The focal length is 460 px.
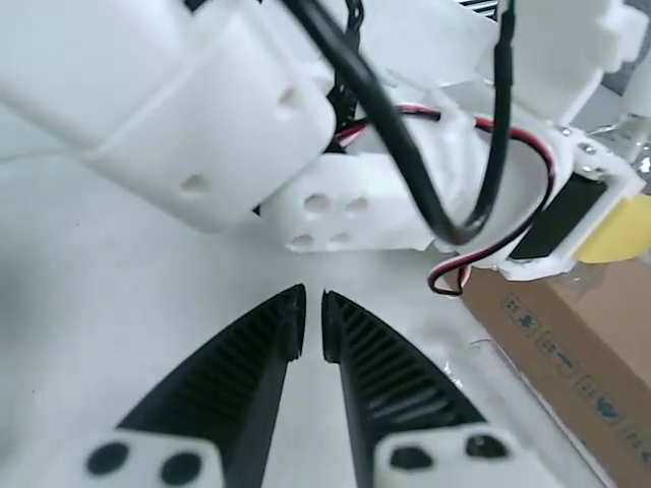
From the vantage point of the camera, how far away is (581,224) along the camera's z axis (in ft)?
0.48

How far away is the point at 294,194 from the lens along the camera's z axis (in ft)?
0.31

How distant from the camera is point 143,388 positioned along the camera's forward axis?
7.90 inches

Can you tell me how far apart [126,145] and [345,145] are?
0.198 ft

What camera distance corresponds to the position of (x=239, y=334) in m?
0.12

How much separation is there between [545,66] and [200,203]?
4.18 inches

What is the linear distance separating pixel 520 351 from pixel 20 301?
0.24 meters

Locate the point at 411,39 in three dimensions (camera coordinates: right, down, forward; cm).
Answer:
(7.9, -20.9, 46.8)

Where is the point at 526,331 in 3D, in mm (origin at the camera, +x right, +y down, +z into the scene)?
(89, 40, 212)

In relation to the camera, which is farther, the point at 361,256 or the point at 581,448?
the point at 361,256

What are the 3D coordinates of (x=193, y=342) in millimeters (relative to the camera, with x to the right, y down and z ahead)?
(-66, 47, 218)

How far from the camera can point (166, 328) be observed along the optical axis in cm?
22.2

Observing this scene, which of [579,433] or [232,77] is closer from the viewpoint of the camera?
[232,77]

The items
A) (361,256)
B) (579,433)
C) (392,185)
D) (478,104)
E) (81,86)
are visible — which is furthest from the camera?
(361,256)

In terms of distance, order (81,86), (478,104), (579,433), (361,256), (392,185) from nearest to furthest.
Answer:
(81,86) < (392,185) < (478,104) < (579,433) < (361,256)

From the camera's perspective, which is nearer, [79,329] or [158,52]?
[158,52]

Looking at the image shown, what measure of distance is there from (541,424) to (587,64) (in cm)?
16.2

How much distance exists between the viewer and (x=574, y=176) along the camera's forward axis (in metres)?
0.14

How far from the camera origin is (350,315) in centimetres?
13.0

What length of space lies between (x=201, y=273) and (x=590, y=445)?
0.20 meters

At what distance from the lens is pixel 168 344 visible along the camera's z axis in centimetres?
21.6

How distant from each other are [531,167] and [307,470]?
0.14 metres

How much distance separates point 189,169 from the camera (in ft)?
0.26
